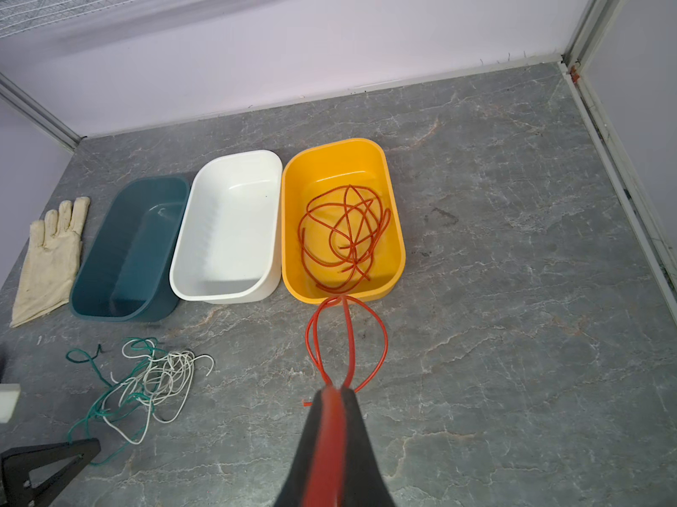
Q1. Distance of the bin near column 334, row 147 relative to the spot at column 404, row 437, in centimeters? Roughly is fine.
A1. About 39 cm.

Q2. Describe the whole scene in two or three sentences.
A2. Three open containers, dark teal, white and yellow, stand side by side on a grey, marble-patterned surface, with a pale work glove to their left. Red cord lies coiled in the yellow container, and more red cord is held by a dark gripper just in front of it. A tangle of green and white cord lies at the lower left near another dark gripper-like tool.

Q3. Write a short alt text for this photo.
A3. A gripper holds red cord in front of a yellow container, beside white and teal containers and a tangle of green and white cord.

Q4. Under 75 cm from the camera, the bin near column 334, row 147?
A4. Yes.

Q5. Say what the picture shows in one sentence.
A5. The picture shows a gripper's view of coloured cords being sorted on a grey surface, with three plastic containers and a pale glove nearby.

